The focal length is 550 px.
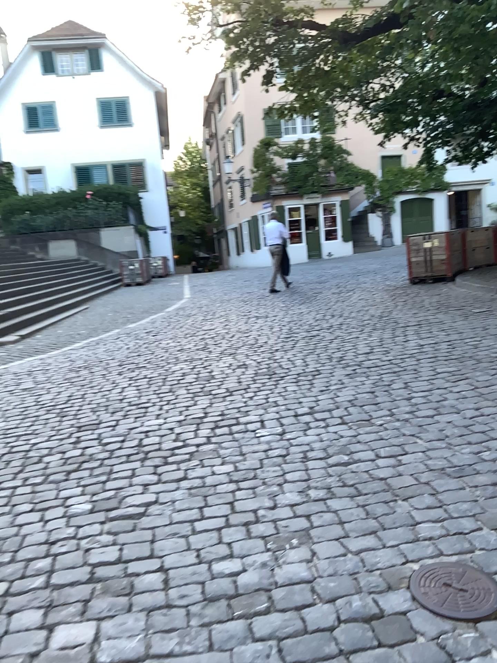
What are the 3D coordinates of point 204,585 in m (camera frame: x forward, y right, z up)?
(2.09, -0.16, -0.99)

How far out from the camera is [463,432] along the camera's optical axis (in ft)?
11.0

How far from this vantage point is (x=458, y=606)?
1.86 meters

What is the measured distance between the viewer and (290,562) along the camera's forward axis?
219 centimetres

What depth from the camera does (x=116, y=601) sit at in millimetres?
2041

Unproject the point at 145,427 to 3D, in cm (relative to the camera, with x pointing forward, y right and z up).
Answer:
(399, -74, -75)

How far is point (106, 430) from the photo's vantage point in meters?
4.00

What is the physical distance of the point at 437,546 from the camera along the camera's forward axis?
2197mm

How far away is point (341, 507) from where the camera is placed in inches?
102

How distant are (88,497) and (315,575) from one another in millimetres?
1382

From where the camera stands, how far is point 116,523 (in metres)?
2.62

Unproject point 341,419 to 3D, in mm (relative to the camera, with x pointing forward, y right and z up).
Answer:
(3779, 647, -654)

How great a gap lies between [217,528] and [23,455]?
5.71ft

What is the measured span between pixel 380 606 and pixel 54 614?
1165 millimetres

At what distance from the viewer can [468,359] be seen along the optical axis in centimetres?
484

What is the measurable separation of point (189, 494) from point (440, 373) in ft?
8.53

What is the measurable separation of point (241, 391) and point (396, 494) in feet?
7.18
